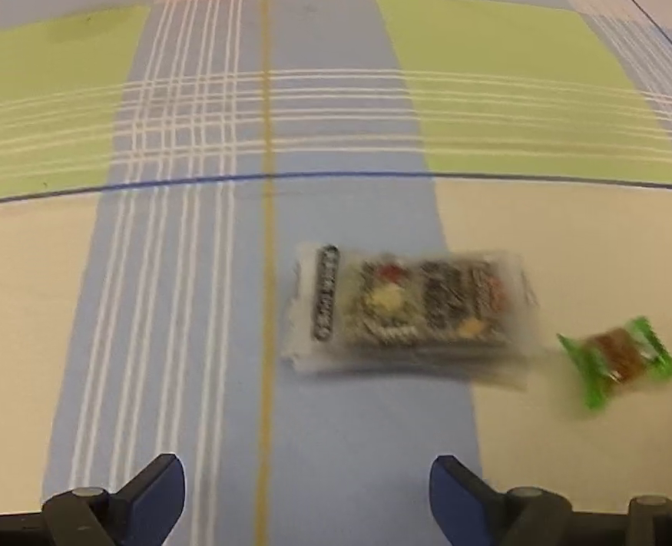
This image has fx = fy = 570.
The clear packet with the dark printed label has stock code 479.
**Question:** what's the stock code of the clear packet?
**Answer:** The clear packet's stock code is 479.

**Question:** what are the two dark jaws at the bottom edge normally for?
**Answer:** gripping and picking up objects

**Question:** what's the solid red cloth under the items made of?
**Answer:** The cloth isn't solid red, it's a plaid of blue, green and cream, and the photo doesn't settle what it's made of.

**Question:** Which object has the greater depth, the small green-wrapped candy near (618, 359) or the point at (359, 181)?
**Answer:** point at (359, 181)

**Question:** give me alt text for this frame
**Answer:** Two wrapped items lie on a plaid cloth in front of an open gripper.

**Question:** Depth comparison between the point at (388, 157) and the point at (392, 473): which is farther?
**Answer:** point at (388, 157)

